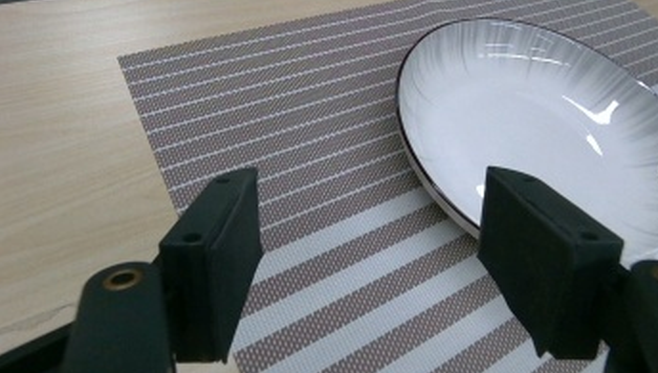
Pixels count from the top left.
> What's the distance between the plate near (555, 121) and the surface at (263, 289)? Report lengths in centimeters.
It's about 21.8 centimeters.
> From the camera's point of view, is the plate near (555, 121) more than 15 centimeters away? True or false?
true
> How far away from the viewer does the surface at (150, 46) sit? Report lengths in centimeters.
25.9 centimeters, roughly.
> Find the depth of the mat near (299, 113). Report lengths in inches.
Close to 9.8 inches.
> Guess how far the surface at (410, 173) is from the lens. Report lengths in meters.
The camera is 0.238 meters from the surface at (410, 173).
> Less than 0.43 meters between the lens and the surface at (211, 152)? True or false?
true
